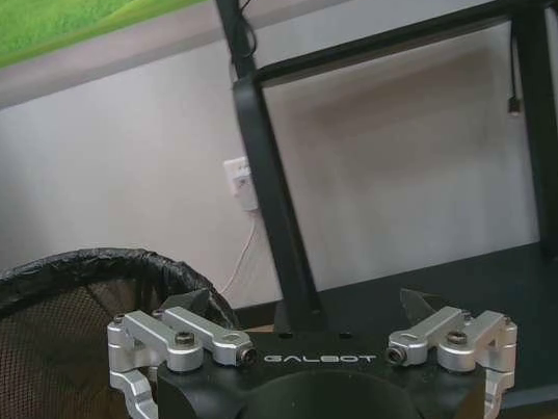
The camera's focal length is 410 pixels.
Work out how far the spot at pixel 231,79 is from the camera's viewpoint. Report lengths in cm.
89.7 centimetres.
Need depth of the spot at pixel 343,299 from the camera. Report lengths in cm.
90.5 centimetres.
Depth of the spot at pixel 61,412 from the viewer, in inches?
12.4 inches.
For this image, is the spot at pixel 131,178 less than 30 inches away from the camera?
No.
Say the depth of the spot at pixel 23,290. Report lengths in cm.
27.5 centimetres.
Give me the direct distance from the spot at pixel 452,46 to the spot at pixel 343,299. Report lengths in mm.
589 millimetres.
